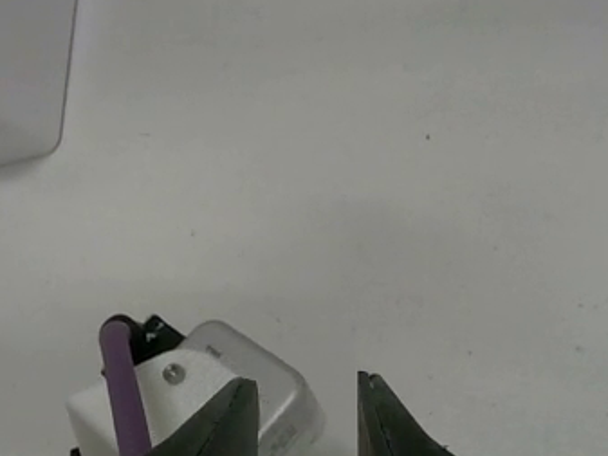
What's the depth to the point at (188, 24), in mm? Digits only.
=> 452
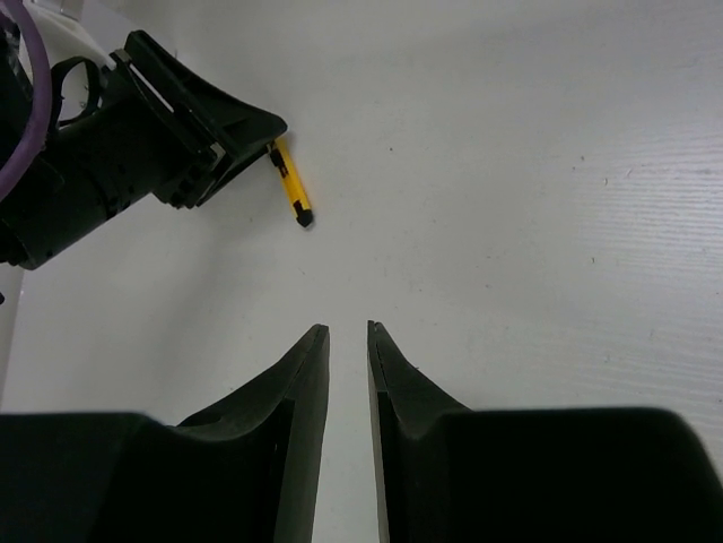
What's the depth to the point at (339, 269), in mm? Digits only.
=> 334
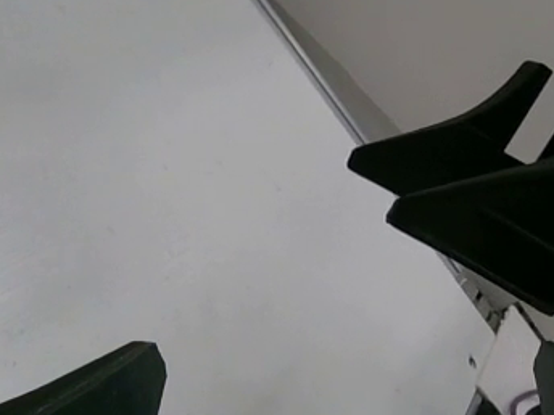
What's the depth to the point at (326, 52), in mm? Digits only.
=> 852
